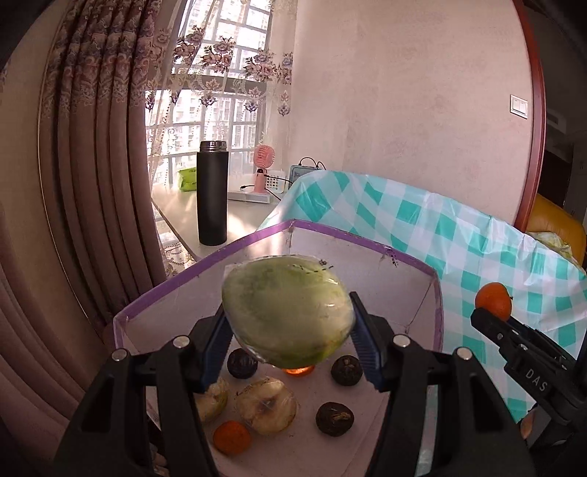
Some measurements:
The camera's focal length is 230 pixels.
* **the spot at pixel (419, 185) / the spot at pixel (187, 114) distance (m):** 1.104
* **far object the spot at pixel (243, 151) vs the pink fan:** spot at pixel (243, 151)
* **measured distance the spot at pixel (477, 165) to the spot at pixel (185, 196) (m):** 1.195
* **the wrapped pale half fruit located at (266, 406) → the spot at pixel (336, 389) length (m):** 0.093
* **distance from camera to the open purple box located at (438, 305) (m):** 0.214
